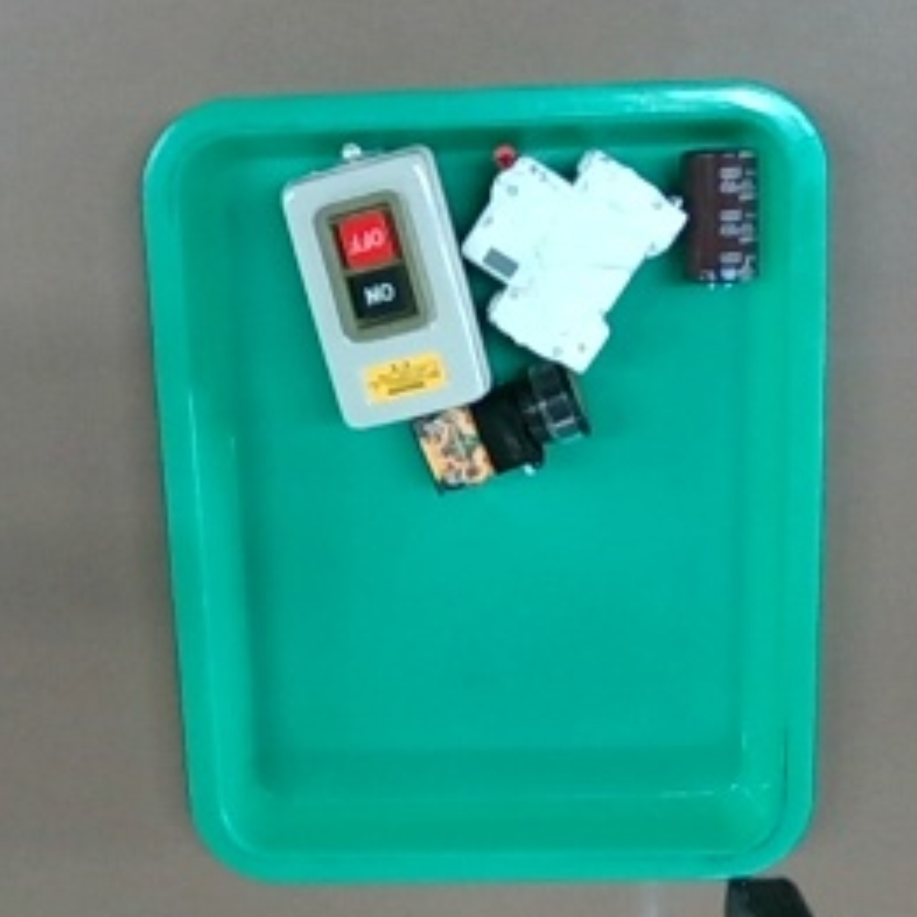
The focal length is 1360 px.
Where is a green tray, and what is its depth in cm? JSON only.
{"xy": [302, 733], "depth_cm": 60.2}
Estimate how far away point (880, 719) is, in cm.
58.7
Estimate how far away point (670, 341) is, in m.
0.55
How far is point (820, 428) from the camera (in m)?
0.53
